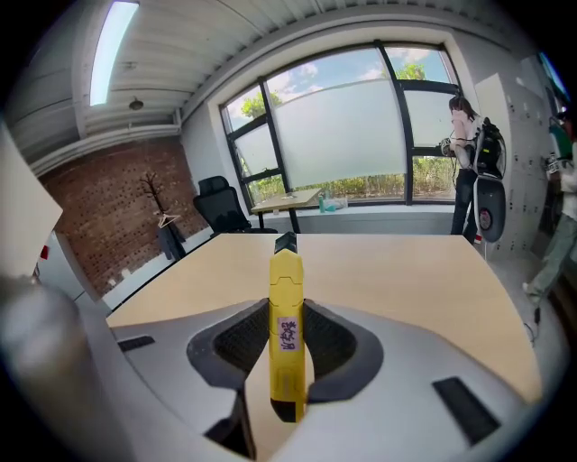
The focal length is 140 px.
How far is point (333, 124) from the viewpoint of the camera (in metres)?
1.494

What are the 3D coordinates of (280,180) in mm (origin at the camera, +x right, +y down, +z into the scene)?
(-75, -890, 2163)

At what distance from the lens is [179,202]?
246.9 centimetres

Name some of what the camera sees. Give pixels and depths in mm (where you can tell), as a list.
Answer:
- yellow utility knife (286,272): 113 mm
- big window (352,135)

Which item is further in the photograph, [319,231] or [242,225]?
[319,231]

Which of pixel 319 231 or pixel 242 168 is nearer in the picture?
pixel 319 231

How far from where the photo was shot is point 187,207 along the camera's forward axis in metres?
2.622

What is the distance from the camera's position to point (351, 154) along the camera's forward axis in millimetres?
1603

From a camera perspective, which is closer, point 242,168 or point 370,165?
point 370,165

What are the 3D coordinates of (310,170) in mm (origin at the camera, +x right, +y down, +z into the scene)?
(378, -966, 1937)

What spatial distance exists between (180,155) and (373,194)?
3.820 meters

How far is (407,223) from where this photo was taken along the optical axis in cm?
143.6

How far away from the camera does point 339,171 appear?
178.5 centimetres

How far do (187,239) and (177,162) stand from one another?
1700 millimetres

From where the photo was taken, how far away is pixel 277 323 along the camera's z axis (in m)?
0.102

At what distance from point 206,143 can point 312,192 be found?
226.7 cm

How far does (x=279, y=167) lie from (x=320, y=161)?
2.120ft

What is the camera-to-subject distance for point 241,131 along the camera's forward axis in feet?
6.483
